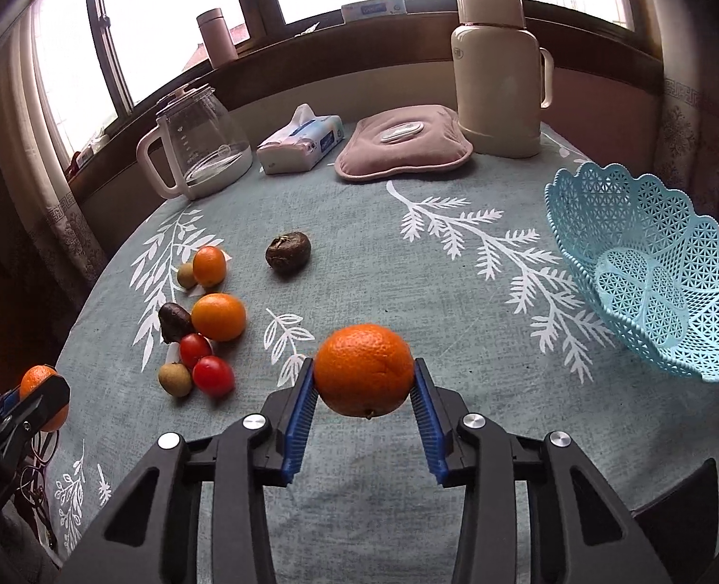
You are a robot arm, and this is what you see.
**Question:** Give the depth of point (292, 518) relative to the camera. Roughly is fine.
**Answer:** The z-distance from the camera to point (292, 518) is 5 inches.

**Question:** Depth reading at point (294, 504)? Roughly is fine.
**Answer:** Seen from the camera, point (294, 504) lies at a depth of 5 inches.

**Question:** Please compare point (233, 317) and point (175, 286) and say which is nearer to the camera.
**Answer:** Of point (233, 317) and point (175, 286), the camera is closer to point (233, 317).

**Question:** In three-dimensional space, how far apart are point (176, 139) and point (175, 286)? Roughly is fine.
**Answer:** The vector from point (176, 139) to point (175, 286) has a length of 12 inches.

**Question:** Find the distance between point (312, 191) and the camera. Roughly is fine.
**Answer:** In this image, the depth of point (312, 191) is roughly 13 inches.

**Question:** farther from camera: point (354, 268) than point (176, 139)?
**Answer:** No.

